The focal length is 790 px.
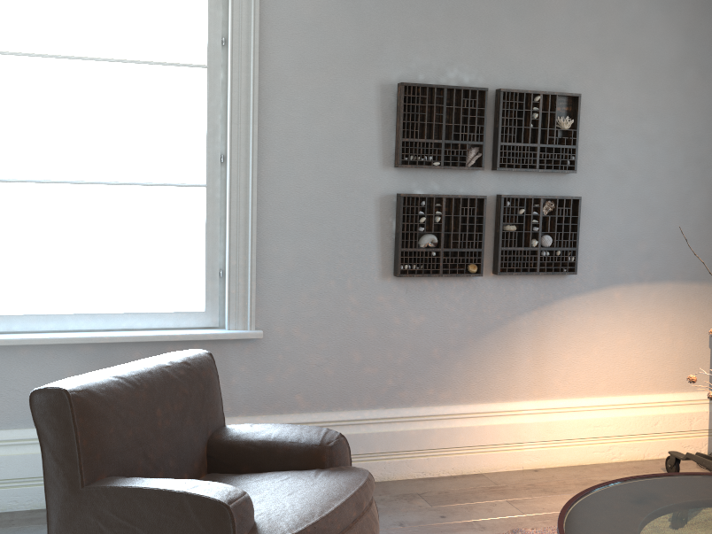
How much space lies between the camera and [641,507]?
2.36 meters

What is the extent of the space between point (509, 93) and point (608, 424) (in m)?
1.87

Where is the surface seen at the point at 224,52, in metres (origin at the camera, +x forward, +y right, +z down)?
(3.68, -0.62, -1.02)

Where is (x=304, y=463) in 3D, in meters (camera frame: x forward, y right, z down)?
(2.76, -0.18, 0.69)

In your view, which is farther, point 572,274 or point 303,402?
point 572,274

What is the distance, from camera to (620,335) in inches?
173

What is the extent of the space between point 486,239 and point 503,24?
1.11 metres

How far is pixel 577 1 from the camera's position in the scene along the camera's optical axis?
13.7 ft

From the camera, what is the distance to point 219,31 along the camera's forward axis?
3646 millimetres

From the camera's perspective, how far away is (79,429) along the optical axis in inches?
93.1

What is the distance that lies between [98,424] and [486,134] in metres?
2.50

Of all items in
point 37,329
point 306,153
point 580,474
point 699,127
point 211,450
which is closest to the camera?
point 211,450

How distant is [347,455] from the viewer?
2834 mm

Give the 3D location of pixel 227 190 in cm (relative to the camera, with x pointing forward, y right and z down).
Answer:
(369, -61, -36)

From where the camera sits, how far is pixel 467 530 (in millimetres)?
3381

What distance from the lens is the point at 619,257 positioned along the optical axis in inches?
172

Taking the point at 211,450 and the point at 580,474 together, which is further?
the point at 580,474

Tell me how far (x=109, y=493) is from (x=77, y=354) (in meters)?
1.34

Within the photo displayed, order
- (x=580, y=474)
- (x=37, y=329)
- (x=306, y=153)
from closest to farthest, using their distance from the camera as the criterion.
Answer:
(x=37, y=329) → (x=306, y=153) → (x=580, y=474)

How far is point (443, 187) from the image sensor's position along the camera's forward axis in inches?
158

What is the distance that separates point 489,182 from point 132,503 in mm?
2518

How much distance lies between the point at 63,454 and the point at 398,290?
200 cm

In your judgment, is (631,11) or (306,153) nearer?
(306,153)
